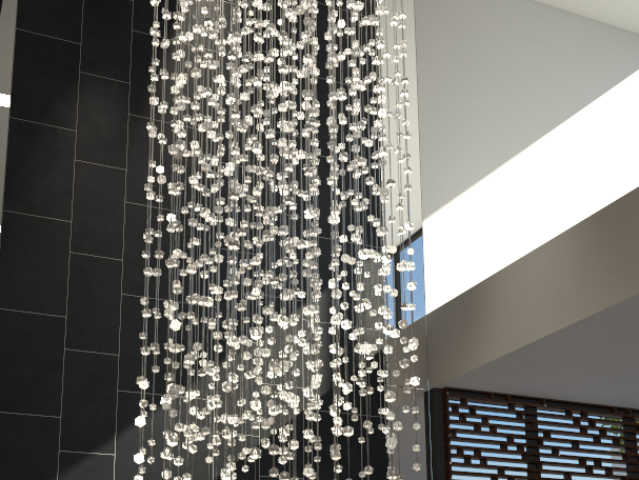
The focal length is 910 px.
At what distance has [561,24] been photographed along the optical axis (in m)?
7.43

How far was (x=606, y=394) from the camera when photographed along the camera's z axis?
19.1 feet

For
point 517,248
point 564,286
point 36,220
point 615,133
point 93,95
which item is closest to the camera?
point 564,286

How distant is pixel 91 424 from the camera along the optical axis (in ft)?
15.5

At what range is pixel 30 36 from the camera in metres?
5.47

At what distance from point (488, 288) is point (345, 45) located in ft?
6.82

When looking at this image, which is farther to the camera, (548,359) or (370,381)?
(370,381)

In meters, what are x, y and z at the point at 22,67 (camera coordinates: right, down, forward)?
(-1.67, -0.94, 5.37)

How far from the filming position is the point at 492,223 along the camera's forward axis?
642 cm

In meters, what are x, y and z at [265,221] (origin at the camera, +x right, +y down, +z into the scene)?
(-0.25, -0.08, 4.33)

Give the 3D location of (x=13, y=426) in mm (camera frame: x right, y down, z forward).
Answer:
(-1580, 949, 4547)

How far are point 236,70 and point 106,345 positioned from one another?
1.76 metres

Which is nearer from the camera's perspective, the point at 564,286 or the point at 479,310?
the point at 564,286

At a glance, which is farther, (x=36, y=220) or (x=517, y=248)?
(x=517, y=248)

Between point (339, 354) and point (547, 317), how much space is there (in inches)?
50.0

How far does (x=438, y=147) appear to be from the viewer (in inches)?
254

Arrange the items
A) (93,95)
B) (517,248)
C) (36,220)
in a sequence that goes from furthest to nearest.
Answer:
1. (517,248)
2. (93,95)
3. (36,220)

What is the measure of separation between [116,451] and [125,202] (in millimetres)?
1448

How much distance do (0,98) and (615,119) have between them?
4.52 meters

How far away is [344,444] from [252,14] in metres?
2.46

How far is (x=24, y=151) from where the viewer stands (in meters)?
5.18

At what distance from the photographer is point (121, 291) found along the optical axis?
509 centimetres

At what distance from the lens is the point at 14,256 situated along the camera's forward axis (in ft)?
16.1
